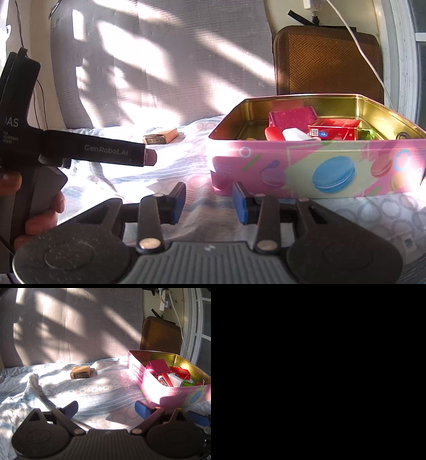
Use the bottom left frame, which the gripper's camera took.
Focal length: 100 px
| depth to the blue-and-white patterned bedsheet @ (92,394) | 24.9 cm. |
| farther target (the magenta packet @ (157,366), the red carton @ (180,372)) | The magenta packet. |
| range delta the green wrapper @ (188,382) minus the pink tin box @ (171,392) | 9.4 cm. |
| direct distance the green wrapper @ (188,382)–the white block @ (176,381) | 9.7 cm. |
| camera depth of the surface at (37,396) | 19.7 cm. |
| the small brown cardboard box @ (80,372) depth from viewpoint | 31.0 cm. |
